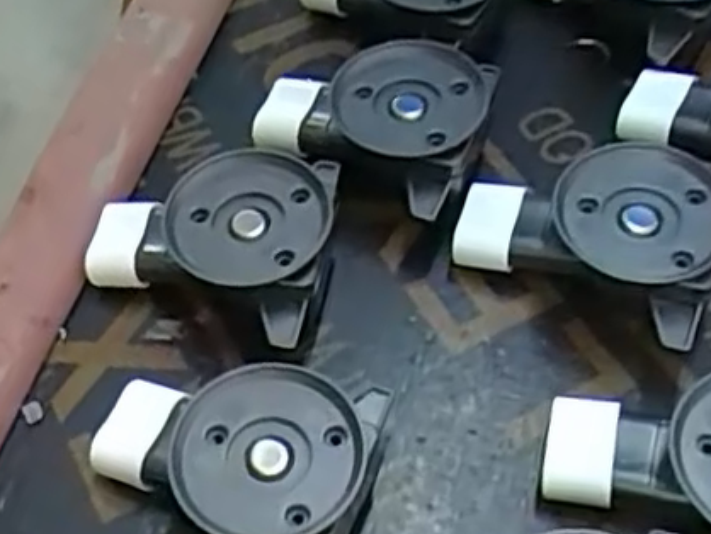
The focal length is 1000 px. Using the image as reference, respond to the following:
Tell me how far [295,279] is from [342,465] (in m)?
0.049

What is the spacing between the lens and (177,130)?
12.04 inches

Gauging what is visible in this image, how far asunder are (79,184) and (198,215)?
0.053m

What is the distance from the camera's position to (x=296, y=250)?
0.245 metres

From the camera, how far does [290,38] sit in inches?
12.88

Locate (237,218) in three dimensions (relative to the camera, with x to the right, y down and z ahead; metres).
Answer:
(-0.030, -0.012, 0.251)

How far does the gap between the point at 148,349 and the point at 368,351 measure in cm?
5.8

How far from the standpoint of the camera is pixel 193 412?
219 millimetres

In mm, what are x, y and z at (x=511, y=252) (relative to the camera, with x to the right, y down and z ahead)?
(41, -4, 266)

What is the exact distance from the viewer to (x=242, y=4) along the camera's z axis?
0.338 metres

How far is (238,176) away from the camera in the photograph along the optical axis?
0.258m

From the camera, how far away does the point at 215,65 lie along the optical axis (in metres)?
0.322

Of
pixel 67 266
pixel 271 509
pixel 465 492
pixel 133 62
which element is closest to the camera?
pixel 271 509

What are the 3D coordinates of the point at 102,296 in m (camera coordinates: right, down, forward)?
(-0.069, 0.008, 0.268)

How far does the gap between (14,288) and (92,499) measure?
63mm

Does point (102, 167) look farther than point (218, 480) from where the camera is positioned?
Yes

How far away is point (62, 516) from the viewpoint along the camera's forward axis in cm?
23.4

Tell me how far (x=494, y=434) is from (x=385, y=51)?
4.38 inches

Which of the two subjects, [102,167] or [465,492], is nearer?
[465,492]

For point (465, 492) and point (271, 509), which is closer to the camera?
point (271, 509)

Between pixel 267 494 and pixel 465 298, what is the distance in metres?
0.085

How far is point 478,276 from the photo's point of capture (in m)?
0.271

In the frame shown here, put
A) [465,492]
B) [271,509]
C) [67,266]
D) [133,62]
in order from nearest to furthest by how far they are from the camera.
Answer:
1. [271,509]
2. [465,492]
3. [67,266]
4. [133,62]
